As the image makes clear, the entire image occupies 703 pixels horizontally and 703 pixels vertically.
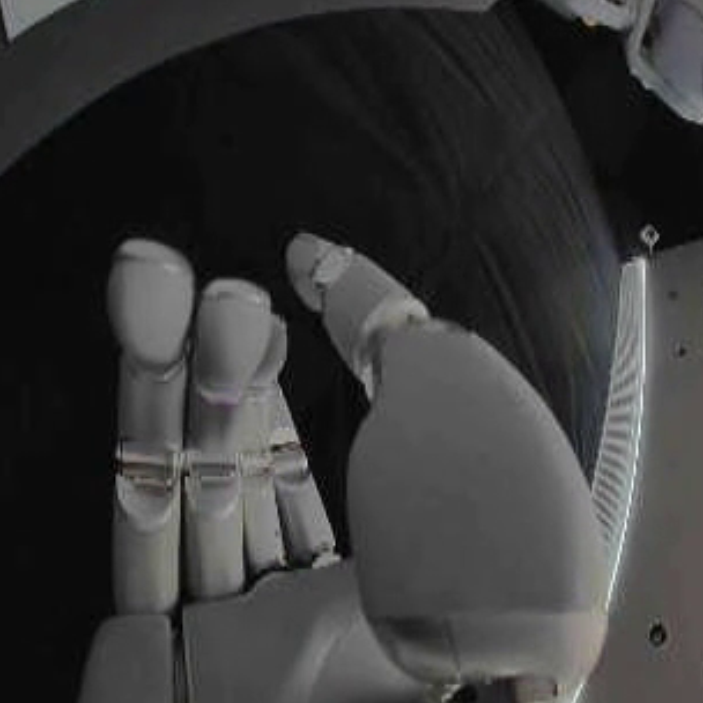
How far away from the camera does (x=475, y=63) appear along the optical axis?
3.763ft

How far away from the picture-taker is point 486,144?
1.09 metres

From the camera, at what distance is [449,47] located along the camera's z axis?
1051 millimetres

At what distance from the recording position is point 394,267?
772 millimetres

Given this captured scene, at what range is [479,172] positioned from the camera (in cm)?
104.2
